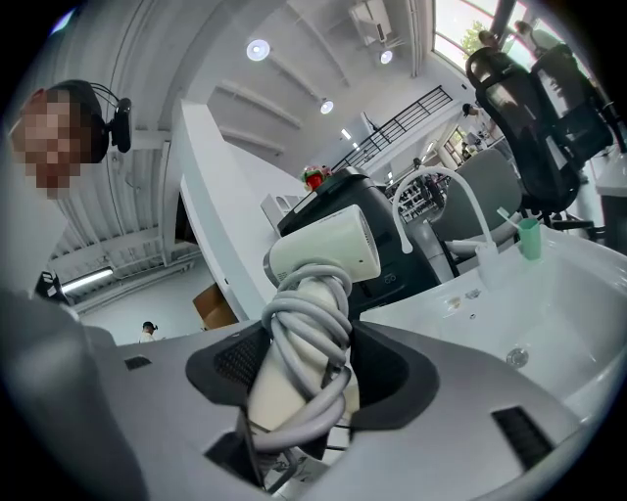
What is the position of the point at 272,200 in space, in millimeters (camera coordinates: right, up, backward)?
(-563, 687, -2022)

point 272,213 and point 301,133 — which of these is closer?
point 272,213

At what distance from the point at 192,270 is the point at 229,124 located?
4.061m

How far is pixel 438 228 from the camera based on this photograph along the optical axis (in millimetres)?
570

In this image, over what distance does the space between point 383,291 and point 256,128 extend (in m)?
5.431

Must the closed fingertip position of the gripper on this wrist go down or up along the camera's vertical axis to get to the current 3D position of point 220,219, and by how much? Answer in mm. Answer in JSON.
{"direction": "up", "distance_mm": 167}

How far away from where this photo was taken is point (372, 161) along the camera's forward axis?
4.889 meters

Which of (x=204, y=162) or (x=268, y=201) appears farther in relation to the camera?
(x=268, y=201)

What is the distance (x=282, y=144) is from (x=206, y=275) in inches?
200.96

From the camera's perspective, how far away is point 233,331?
67mm

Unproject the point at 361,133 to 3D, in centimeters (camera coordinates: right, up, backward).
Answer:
(195.5, 461.5, -492.7)

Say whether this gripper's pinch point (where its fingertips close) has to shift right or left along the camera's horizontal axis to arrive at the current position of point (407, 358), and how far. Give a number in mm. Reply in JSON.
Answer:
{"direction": "right", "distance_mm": 45}

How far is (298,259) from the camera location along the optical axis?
0.121 metres

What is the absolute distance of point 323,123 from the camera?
14.919ft

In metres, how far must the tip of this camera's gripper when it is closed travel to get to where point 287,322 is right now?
0.029

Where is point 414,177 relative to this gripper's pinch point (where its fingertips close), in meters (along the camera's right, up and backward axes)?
(0.255, 0.224, -0.191)

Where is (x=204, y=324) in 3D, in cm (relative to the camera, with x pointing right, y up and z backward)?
(-113.1, -80.0, -124.9)

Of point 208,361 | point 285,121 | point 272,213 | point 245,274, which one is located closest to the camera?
point 208,361

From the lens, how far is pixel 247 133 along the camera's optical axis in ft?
12.118

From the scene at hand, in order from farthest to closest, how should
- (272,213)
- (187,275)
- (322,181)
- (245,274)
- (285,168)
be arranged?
(285,168), (187,275), (272,213), (322,181), (245,274)

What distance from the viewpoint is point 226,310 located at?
4.480ft

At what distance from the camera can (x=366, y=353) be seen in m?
0.068

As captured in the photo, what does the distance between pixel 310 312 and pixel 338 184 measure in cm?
58.6

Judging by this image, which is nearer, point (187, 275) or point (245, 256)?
point (245, 256)

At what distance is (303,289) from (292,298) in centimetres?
1.5

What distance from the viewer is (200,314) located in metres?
1.155

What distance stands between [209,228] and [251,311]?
16.64 inches
